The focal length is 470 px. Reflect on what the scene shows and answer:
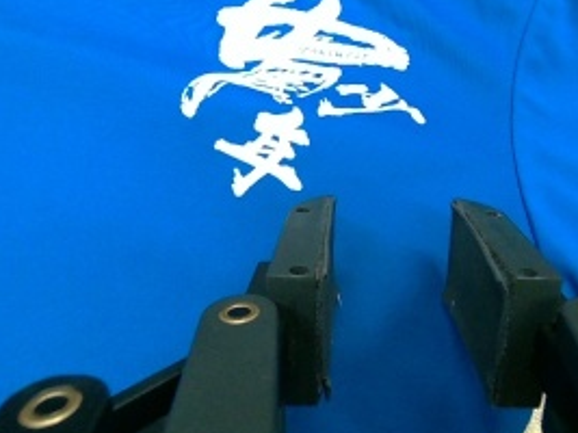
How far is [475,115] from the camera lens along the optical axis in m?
0.127

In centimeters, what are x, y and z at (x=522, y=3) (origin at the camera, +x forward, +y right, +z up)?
(15.5, 8.3, 7.6)

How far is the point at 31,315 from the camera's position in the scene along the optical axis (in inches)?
4.00

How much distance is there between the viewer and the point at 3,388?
95mm

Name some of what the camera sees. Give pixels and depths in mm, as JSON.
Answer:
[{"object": "cloth", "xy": [57, 215], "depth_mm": 114}]

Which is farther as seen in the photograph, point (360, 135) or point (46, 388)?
point (360, 135)

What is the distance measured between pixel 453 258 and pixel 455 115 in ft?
0.174

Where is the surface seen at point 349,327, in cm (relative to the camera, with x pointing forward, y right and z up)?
(9.4, 1.2, -2.2)

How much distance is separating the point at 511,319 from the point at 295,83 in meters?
0.102

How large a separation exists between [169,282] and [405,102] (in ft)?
0.263

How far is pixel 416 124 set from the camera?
0.412ft

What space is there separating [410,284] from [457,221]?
0.055ft

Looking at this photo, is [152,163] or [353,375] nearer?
[353,375]

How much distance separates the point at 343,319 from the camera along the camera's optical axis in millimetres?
95

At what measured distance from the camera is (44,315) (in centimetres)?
10.1

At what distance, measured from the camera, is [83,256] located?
107 millimetres

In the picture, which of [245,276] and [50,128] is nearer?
[245,276]

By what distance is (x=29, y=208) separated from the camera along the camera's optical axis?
116mm
